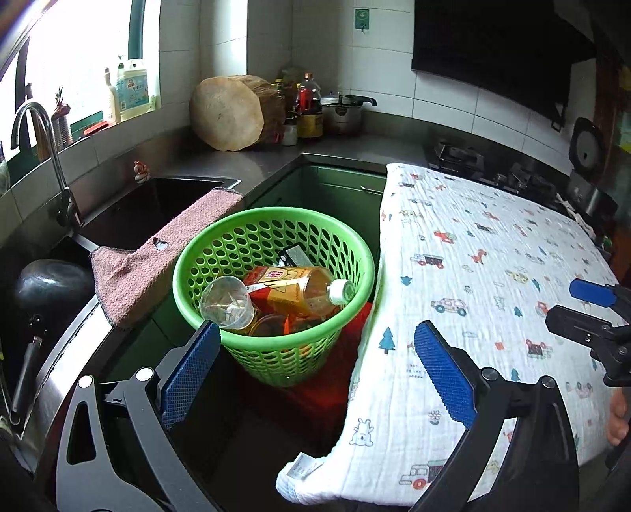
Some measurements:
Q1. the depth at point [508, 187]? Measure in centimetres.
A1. 70.3 centimetres.

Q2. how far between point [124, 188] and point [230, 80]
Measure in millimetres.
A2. 505 millimetres.

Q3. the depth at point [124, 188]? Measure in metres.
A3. 0.592 metres.

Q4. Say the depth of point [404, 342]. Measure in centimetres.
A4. 23.5 centimetres.

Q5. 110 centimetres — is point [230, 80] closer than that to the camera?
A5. Yes.

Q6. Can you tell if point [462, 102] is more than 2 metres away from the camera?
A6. No.

